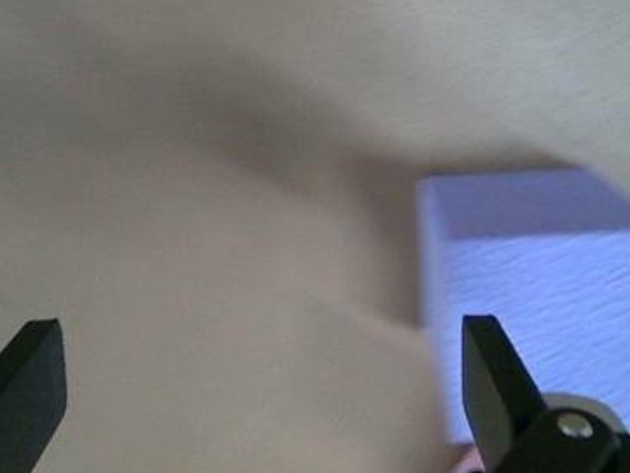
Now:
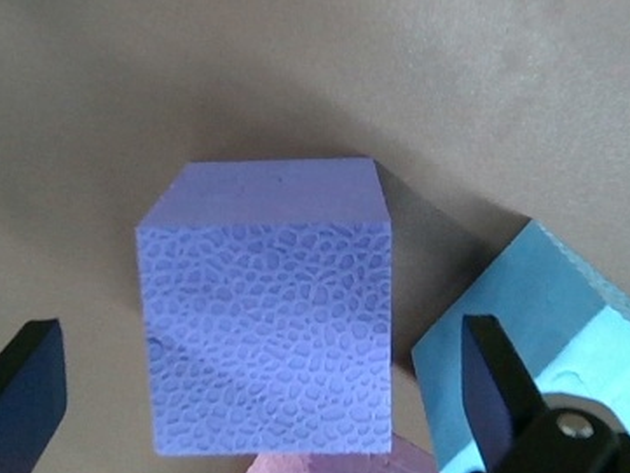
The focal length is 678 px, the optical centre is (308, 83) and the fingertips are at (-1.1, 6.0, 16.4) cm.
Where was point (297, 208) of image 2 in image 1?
[574, 220]
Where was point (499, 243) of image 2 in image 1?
out of view
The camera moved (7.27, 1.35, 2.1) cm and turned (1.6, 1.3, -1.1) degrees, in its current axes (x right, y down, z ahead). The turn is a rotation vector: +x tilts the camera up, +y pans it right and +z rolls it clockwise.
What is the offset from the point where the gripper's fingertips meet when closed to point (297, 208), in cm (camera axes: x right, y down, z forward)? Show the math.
Same point in image 1: (574, 220)
Lens distortion: small
Corrected for the turn = (574, 220) rotated by (-1.6, -1.3, 1.1) degrees = (555, 243)
Disparity in x = 555 − 297 = 258 px
Pixels from centre = 555 − 308 = 247 px
Depth = (focal length × move right − pixels from centre × move ahead) ÷ disparity = (678 × 7.27 − 247 × 2.1) ÷ 258 = (4929.06 − 518.7) ÷ 258 = 4410.36 ÷ 258 = 17.1 cm
Right of the camera = (x − centre x) × depth ÷ focal length = (297 − 308) × 17.1 ÷ 678 = -0.3 cm
Down from the camera = (y − centre y) × depth ÷ focal length = (208 − 83) × 17.1 ÷ 678 = 3.2 cm
From the fingertips = (right, down, depth) − fingertips = (-0.3, 3.2, 17.1) − (-1.1, 6.0, 16.4) = (0.8, -2.8, 0.7) cm
Would the fingertips close on that exact spot? no
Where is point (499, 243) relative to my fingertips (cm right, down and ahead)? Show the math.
Same point in image 1: out of view, so can't triangulate
Estimated depth ≈ 21.9 cm
Right of the camera = (x − centre x) × depth ÷ focal length = (499 − 308) × 21.9 ÷ 678 = 6.2 cm
Down from the camera = (y − centre y) × depth ÷ focal length = (243 − 83) × 21.9 ÷ 678 = 5.2 cm
From the fingertips = (right, down, depth) − fingertips = (6.2, 5.2, 21.9) − (-1.1, 6.0, 16.4) = (7.3, -0.8, 5.5) cm
Would the fingertips close on that exact spot? no
